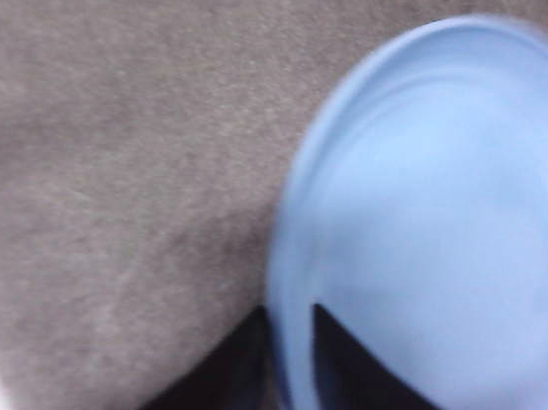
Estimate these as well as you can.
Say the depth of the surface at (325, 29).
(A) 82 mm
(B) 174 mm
B
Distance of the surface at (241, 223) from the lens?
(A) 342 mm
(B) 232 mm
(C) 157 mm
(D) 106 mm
C
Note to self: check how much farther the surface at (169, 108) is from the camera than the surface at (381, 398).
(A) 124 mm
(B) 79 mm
B
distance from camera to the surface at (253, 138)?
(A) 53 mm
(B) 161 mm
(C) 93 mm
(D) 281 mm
B
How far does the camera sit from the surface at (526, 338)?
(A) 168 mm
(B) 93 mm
A
